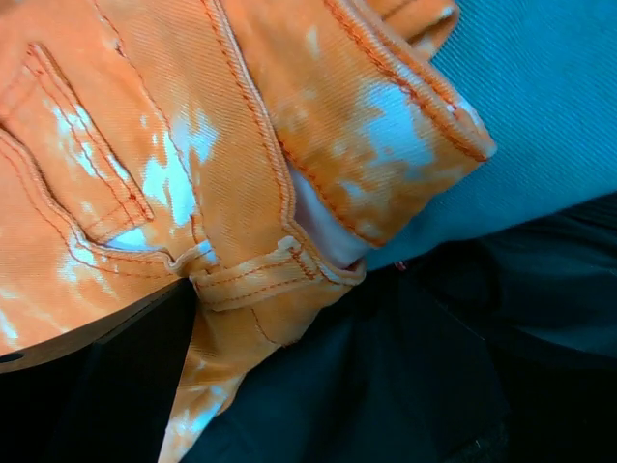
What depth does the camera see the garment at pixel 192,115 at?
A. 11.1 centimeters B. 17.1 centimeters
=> A
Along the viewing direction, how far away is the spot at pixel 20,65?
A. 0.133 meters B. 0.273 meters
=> A
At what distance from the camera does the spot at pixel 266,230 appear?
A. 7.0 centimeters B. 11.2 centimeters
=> B
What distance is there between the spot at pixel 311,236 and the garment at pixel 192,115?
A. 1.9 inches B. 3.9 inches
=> A
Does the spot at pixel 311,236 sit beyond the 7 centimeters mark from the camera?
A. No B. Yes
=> B
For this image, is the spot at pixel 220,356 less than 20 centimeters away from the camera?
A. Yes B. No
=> A
